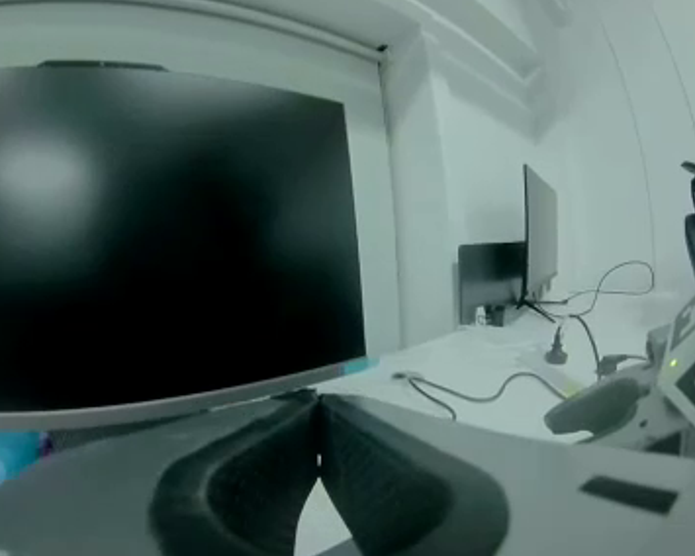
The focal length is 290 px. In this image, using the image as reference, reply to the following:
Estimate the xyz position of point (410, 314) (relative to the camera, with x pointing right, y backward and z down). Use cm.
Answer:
(21.6, -101.3, 12.5)

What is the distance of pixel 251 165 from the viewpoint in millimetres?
260

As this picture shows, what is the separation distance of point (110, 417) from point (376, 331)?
2.815ft

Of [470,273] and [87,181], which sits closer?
[87,181]

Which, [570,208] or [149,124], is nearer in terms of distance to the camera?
[149,124]

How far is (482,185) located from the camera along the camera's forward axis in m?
1.052

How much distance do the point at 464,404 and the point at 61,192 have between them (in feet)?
1.865

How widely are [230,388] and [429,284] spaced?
791mm

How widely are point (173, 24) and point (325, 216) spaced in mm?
809

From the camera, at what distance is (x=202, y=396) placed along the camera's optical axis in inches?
9.21

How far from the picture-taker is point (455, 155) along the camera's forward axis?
0.904 m

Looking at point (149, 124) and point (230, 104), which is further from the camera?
point (230, 104)

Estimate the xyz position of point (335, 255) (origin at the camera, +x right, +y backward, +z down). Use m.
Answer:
(-0.012, -0.313, -0.024)

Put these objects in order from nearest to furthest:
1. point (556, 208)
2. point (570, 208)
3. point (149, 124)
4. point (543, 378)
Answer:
point (149, 124), point (543, 378), point (556, 208), point (570, 208)

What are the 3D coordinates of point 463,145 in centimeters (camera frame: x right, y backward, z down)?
(42.1, -97.4, -46.6)

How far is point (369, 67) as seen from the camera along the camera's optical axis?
3.130 ft

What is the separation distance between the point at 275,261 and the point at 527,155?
61.51 inches

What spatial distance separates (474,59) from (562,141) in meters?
0.685

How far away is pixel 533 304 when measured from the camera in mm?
1017

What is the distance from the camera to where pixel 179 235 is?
225 millimetres

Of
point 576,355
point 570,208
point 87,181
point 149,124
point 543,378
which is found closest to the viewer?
point 87,181

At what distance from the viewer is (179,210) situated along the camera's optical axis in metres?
0.224

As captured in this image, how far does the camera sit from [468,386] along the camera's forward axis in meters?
0.506
